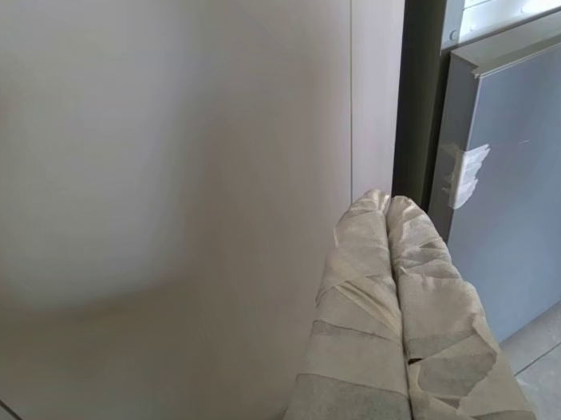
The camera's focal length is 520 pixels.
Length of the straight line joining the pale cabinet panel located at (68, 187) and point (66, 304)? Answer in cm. Best guess: 13.4 centimeters.
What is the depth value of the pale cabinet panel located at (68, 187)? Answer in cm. The pale cabinet panel located at (68, 187) sits about 45.3 centimeters away.
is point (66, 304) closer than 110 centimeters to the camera Yes
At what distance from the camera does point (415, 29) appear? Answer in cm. I'd say 56.3 centimeters.
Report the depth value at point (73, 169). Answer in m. 0.446 meters, roughly.
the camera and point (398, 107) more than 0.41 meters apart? Yes
